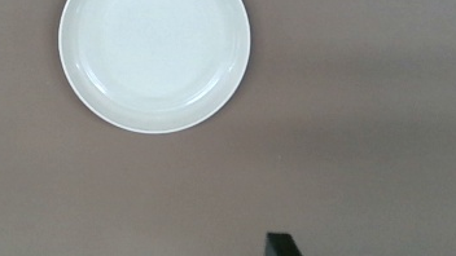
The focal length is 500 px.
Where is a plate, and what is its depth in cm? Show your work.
Position in the image: (153, 23)
Opposite edges: (58, 39), (249, 39)
Apparent size = 249 - 58 = 191 px
Physical size ~ 19.7 cm
Depth = focal length * physical size / apparent size = 500 * 19.7 / 191 = 51.6 cm
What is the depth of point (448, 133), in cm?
56.1
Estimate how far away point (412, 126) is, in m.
0.560
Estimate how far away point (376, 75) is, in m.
0.548
